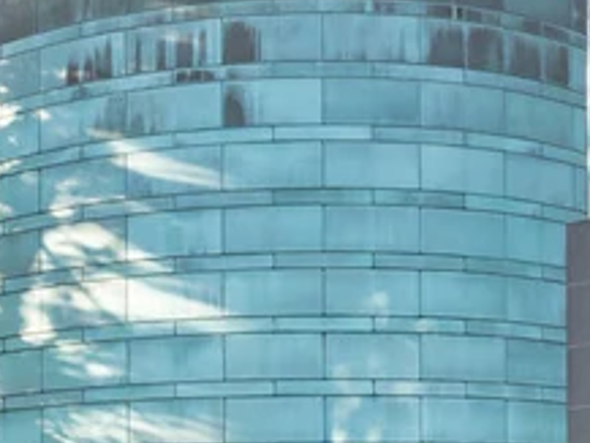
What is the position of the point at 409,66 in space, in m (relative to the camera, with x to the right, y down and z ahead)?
(1.62, -2.25, 18.78)

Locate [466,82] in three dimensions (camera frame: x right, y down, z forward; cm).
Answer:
(246, -202, 1898)

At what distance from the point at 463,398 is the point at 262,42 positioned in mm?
5969

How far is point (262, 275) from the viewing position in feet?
59.0

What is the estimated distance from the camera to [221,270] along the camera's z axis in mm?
18019

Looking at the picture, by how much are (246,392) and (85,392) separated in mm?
2489

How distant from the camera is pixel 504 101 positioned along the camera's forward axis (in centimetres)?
1917

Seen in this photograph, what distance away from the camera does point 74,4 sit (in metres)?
19.3

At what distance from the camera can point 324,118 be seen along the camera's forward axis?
60.5 ft

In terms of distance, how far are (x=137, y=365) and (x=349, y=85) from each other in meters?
5.15

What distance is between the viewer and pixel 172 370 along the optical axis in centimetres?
1787

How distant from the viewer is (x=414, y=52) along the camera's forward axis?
18.8 m

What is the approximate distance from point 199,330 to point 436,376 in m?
3.44

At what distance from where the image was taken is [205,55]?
18.7 meters

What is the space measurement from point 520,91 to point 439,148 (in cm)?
168

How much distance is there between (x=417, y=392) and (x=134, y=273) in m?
4.45

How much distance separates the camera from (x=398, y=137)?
1852cm

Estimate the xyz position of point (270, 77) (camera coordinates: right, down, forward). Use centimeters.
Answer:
(-39, -211, 1848)
